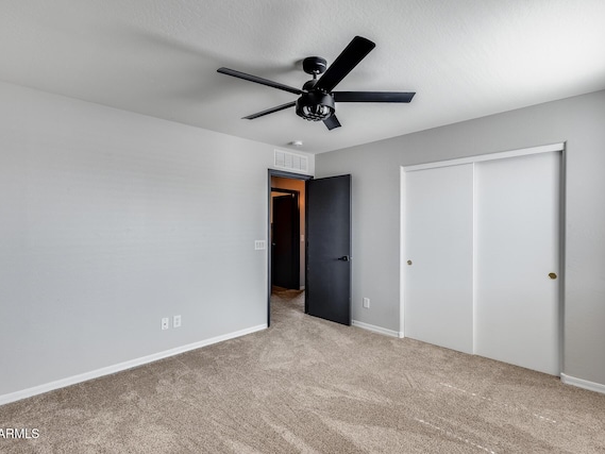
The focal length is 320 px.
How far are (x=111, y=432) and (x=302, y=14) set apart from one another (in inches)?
108

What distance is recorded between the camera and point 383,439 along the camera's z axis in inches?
77.4

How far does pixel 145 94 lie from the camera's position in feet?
8.69

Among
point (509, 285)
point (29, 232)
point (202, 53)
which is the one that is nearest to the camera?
point (202, 53)

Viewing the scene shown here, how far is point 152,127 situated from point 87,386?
2.41 meters

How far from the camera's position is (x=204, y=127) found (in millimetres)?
3502

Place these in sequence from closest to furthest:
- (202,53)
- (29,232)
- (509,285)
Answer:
1. (202,53)
2. (29,232)
3. (509,285)

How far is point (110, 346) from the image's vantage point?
2.91 m

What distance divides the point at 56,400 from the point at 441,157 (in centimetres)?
413

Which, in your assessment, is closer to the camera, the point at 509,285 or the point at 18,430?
the point at 18,430

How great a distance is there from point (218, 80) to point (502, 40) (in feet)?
6.18

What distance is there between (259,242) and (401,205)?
182 cm

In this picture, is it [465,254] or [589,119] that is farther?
[465,254]

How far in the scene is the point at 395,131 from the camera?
11.9 feet

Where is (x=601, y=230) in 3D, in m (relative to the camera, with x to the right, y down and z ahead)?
(2.39, 0.03, 2.53)

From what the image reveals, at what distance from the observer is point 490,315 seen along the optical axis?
319 centimetres

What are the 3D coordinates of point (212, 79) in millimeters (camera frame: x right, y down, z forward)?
(-674, -1102, 2373)

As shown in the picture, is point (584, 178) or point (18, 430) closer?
point (18, 430)

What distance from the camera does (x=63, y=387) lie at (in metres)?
2.63

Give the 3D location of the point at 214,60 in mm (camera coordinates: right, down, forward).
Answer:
(-584, -1105, 2107)

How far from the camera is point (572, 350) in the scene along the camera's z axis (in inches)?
105

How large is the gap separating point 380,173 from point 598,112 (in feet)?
6.69

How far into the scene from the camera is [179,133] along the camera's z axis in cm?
338
